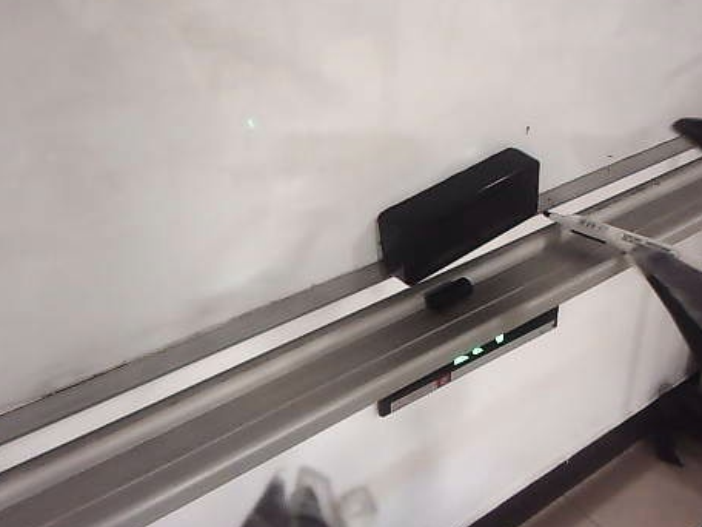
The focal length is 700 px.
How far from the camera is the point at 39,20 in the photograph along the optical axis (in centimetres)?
29.7

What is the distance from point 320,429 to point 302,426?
0.058 feet

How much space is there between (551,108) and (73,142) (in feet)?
1.183

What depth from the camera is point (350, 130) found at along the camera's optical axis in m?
0.429

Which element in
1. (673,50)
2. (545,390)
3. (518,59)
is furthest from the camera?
(545,390)

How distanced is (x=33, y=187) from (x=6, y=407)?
0.129m

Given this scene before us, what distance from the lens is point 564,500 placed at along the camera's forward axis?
1.594 metres

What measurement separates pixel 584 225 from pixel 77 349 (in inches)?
15.39

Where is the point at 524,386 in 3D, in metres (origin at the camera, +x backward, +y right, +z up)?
(-1.104, 0.271, -0.191)

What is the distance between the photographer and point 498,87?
19.27 inches

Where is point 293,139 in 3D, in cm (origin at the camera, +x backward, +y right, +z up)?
(-40.7, -3.4, 7.3)

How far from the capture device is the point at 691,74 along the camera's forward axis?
2.067 ft

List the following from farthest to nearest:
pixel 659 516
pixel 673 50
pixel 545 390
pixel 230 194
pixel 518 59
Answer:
pixel 659 516 > pixel 545 390 > pixel 673 50 > pixel 518 59 > pixel 230 194

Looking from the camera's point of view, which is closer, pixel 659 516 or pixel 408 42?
pixel 408 42

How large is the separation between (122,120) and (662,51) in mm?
464

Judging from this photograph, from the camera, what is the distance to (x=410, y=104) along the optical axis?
44.7cm

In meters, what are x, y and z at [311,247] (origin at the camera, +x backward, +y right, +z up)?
(-0.459, -0.026, 0.011)

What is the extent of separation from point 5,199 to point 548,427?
42.73 inches

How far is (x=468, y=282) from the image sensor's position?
529mm

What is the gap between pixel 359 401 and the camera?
45.6 centimetres

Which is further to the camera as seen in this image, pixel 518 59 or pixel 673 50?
pixel 673 50

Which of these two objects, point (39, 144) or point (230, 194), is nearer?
point (39, 144)

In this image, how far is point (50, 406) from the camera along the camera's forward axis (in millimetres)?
394
